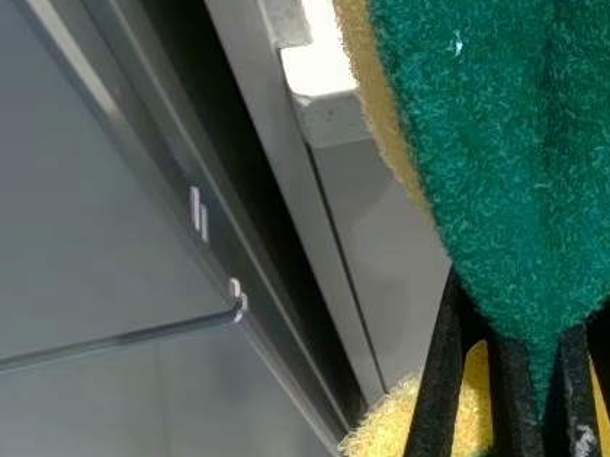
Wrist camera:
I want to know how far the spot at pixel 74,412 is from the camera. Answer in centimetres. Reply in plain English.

In this image, the depth of the spot at pixel 74,412 is roughly 48.6 centimetres.

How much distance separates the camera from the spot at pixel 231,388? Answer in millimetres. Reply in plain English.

The spot at pixel 231,388 is at a depth of 491 millimetres.

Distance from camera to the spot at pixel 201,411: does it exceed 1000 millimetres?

no

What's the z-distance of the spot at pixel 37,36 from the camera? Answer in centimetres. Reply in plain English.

In camera coordinates, the spot at pixel 37,36 has a depth of 23.8 centimetres.

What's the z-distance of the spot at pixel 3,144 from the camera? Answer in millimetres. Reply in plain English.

In this image, the depth of the spot at pixel 3,144 is roughly 273 millimetres.

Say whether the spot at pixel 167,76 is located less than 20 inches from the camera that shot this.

yes

